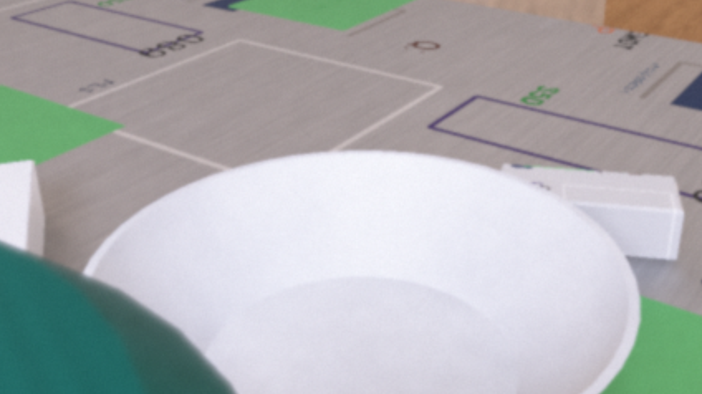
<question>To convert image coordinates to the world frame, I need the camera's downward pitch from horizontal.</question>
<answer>28°</answer>
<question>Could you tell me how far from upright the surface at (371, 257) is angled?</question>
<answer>42°</answer>
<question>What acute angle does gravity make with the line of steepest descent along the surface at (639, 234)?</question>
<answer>0°</answer>
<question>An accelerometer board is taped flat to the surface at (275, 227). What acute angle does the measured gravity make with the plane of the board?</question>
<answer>40°</answer>
